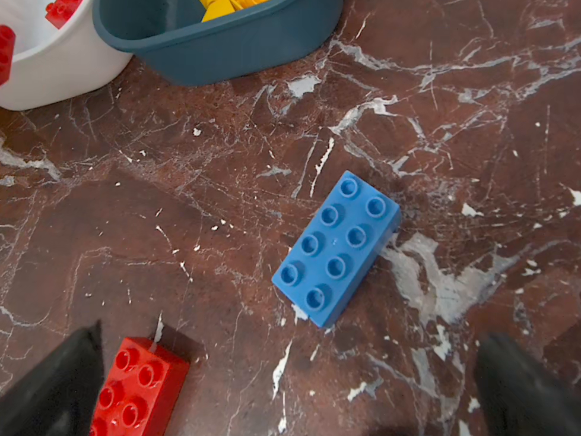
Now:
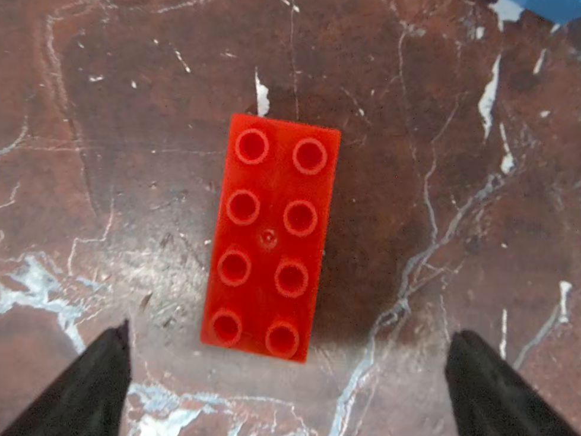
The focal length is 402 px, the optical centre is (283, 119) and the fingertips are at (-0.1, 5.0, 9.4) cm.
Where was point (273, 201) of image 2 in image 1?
[124, 399]
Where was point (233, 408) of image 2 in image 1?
out of view
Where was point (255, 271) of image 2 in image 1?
out of view
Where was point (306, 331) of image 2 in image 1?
out of view
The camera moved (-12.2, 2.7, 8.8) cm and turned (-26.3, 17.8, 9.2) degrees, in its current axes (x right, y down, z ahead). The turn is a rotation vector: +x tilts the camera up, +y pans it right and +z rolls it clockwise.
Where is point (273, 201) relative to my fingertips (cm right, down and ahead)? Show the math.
Match in image 1: (124, 399)
Lens distortion: small
With the camera's turn undone = (124, 399) rotated by (26.3, -17.8, -9.2) degrees = (41, 230)
Shift in x = 41 - 273 = -232 px
Pixels from centre = 41 - 283 = -242 px
Depth = (focal length * move right - pixels from centre * move ahead) / shift = (402 * (-12.2) - (-242) * 8.8) / (-232) = (-4904.4 - (-2129.6)) / (-232) = -2774.8 / (-232) = 12.0 cm
Right of the camera = (x - centre x) * depth / focal length = (273 - 283) * 12.0 / 402 = -0.3 cm
Down from the camera = (y - centre y) * depth / focal length = (201 - 119) * 12.0 / 402 = 2.4 cm
From the fingertips = (right, down, depth) - fingertips = (-0.3, 2.4, 12.0) - (-0.1, 5.0, 9.4) = (-0.2, -2.6, 2.6) cm
If I closed now, would that point be between the fingertips? no
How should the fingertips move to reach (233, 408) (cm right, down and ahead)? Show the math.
Match in image 1: out of view, so can't triangulate
Depth by eye: about 13.6 cm
Right of the camera: about -1.7 cm
Down from the camera: about 9.1 cm
From the fingertips = (right, down, depth) - fingertips = (-1.7, 9.1, 13.6) - (-0.1, 5.0, 9.4) = (-1.6, 4.1, 4.2) cm
If I closed now, would that point be between the fingertips? no
